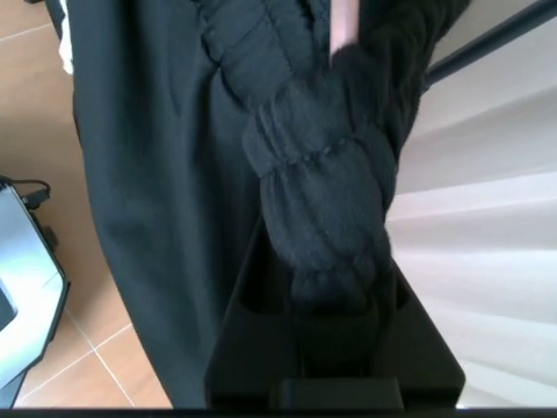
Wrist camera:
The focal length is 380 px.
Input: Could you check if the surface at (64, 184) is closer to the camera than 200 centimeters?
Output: yes
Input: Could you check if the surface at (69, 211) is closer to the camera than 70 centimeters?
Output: no
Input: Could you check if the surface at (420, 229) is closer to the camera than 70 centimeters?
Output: no
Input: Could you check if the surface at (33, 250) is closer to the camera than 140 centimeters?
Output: yes
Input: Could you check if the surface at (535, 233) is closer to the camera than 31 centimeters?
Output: no
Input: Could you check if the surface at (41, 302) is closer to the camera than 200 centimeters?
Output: yes
